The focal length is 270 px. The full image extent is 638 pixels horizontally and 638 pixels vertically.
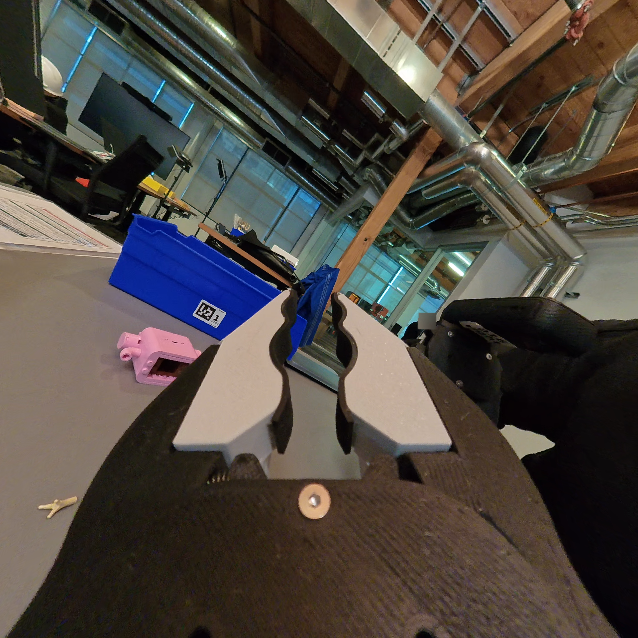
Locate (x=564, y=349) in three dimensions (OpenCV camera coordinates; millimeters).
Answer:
(152, 19, 166)

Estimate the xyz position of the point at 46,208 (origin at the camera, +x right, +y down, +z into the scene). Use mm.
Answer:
(-491, -199, 483)

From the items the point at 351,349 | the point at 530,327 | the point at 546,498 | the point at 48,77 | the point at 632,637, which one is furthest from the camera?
the point at 48,77

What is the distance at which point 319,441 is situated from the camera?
334 mm

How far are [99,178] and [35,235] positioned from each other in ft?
5.847

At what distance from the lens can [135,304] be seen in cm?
36.2

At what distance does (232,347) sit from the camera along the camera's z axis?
93 millimetres

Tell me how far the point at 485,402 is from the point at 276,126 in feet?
18.885

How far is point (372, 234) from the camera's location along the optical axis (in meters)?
2.960

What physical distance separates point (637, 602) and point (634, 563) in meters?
0.024

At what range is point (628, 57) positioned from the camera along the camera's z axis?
1411 millimetres

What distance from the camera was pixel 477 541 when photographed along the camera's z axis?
4.5cm

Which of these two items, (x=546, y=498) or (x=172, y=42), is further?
(x=172, y=42)

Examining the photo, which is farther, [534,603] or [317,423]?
[317,423]

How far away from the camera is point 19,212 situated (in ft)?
1.319

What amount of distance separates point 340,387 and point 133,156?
2.273 metres

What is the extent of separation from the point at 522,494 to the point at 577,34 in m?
2.666

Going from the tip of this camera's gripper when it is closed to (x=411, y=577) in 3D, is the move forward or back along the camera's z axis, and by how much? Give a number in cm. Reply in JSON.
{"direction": "back", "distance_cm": 11.1}

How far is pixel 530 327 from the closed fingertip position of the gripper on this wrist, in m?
0.134

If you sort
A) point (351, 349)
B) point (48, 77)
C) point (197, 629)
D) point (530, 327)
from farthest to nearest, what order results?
point (48, 77) → point (530, 327) → point (351, 349) → point (197, 629)

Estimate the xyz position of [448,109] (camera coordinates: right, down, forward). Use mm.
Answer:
(1127, -1824, 2331)

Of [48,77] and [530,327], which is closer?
[530,327]

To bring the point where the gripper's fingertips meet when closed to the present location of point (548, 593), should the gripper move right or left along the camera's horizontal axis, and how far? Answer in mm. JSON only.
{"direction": "right", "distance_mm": 34}

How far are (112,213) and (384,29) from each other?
2565mm

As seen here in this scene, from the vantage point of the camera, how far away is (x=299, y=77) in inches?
155.75

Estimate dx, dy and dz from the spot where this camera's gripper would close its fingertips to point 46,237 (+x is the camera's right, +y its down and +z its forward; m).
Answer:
(-0.385, -0.101, 0.226)

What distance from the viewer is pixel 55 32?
482.6 cm
